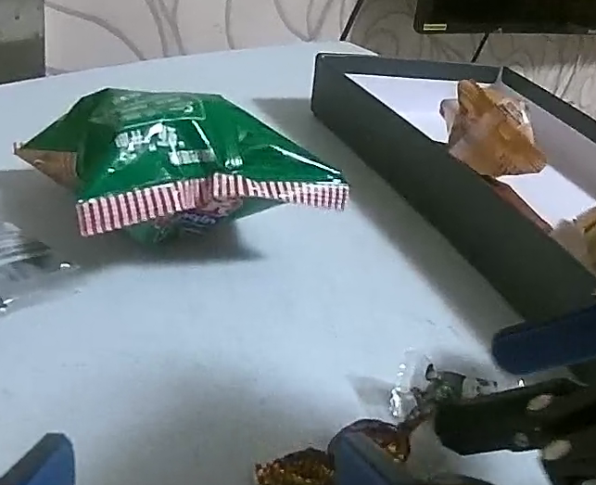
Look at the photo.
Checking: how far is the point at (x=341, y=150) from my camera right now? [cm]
42.2 centimeters

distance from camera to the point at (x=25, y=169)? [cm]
34.5 centimeters

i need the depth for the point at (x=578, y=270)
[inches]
10.3 inches

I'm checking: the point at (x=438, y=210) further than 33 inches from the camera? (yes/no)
No

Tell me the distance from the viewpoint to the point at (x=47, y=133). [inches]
12.0 inches

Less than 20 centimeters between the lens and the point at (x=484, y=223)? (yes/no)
No

